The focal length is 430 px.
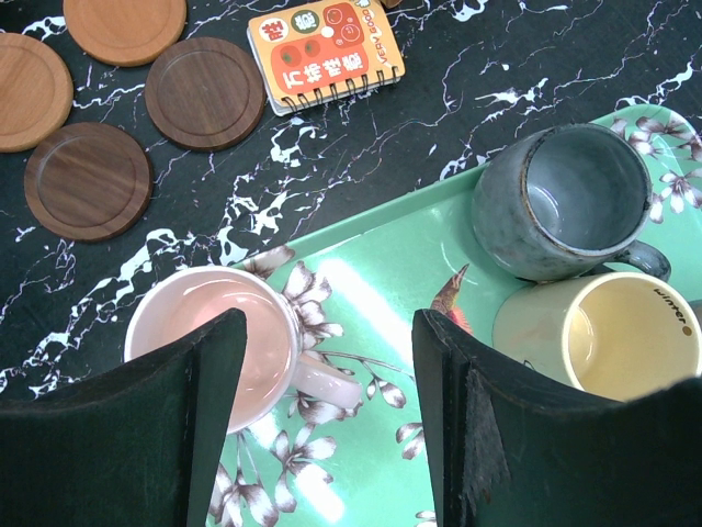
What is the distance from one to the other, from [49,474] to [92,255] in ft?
0.991

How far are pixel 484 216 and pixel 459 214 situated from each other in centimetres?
5.0

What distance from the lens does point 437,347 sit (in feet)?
0.365

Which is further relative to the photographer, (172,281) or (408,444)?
(408,444)

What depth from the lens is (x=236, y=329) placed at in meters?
0.135

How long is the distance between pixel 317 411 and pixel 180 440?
230mm

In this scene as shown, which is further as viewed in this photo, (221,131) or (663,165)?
(663,165)

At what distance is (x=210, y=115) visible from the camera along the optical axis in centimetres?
32.2

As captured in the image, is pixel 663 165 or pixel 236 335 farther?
pixel 663 165

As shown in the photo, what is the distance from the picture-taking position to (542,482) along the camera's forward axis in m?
0.060

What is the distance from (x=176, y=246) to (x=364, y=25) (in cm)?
22.2

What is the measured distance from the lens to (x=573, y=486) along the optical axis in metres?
0.054

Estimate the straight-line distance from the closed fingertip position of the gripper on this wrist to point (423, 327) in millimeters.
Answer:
36

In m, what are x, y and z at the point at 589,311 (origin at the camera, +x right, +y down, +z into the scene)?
(0.170, 0.031, 0.306)

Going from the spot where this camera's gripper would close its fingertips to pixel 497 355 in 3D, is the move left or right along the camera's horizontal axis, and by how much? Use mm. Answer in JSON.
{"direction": "right", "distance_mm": 42}

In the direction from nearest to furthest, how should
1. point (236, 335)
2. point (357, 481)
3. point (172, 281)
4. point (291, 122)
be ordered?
point (236, 335)
point (172, 281)
point (357, 481)
point (291, 122)

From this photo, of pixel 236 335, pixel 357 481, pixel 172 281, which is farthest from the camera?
pixel 357 481

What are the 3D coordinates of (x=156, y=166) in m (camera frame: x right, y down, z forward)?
(-0.147, -0.076, 0.322)

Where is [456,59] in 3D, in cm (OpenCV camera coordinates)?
(8.5, -16.8, 34.8)

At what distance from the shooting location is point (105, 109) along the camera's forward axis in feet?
1.062

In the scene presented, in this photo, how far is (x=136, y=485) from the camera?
69 mm

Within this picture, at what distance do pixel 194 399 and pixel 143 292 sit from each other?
0.247m

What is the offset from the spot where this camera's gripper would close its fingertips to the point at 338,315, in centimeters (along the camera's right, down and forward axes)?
(-0.2, 1.8, 16.6)

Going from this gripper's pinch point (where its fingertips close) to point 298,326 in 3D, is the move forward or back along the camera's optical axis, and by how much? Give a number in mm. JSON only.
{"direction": "forward", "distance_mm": 163}

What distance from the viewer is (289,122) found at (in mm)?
333

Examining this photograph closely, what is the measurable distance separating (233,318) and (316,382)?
112 mm

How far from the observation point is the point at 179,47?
1.066 feet
